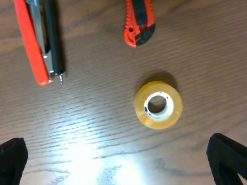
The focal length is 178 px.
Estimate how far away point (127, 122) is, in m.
0.231
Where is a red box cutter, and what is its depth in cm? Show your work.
Position in the image: (138, 18)
Edge pixels: (126, 17), (154, 17)
Span in pixels = 154 − 126 = 28 px
Physical span ≈ 3.2 cm
Distance = focal length × physical span / span in pixels = 178 × 3.2 / 28 = 20.3 cm
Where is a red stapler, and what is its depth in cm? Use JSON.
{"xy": [39, 38], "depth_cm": 19.8}
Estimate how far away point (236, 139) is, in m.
0.230
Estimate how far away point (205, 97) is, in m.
0.221
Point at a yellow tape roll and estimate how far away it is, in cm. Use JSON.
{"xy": [158, 105], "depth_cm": 22.5}
